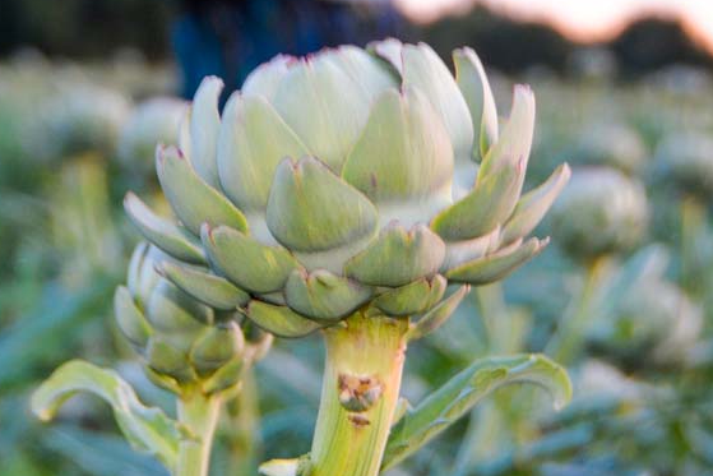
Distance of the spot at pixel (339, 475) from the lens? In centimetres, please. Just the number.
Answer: 54.7
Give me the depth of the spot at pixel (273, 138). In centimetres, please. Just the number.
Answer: 53.0
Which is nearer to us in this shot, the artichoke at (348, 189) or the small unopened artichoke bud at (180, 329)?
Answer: artichoke
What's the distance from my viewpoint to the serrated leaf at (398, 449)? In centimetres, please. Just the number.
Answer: 56.9
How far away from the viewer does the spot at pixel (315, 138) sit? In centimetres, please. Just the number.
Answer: 53.4
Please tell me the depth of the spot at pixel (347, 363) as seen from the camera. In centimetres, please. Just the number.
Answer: 54.5
